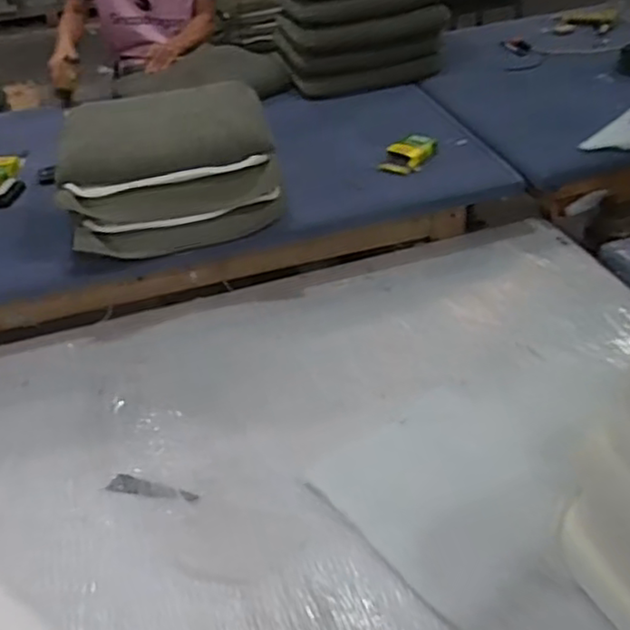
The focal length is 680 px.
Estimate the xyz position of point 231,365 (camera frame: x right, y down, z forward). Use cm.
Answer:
(-16.2, 9.9, 131.0)

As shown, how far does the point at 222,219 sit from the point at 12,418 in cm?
56.4

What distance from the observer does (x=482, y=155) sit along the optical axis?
1599 millimetres

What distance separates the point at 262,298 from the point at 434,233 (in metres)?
0.441

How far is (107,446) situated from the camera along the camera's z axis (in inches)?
46.02

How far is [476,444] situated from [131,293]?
83.8cm

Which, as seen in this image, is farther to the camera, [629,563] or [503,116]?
[503,116]

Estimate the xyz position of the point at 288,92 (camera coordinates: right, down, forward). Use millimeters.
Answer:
(-79, -668, 2065)

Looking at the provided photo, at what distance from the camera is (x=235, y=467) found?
3.690 feet

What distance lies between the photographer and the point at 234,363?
131.8cm

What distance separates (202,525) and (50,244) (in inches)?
27.96

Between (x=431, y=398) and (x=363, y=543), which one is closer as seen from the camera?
(x=363, y=543)

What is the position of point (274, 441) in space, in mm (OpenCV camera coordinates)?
(-71, 221, 1175)

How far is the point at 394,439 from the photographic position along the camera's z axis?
3.746 ft

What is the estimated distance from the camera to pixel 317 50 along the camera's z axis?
6.280ft

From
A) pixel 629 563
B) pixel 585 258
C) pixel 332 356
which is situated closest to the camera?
pixel 629 563

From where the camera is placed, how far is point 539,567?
92.0 cm

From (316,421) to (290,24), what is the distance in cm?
130.3

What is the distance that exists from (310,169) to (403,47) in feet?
1.457

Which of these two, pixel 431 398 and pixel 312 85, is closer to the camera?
pixel 431 398

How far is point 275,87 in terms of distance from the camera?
2027 millimetres

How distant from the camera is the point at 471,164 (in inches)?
62.33

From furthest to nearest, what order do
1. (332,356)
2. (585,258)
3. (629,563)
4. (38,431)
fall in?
1. (585,258)
2. (332,356)
3. (38,431)
4. (629,563)
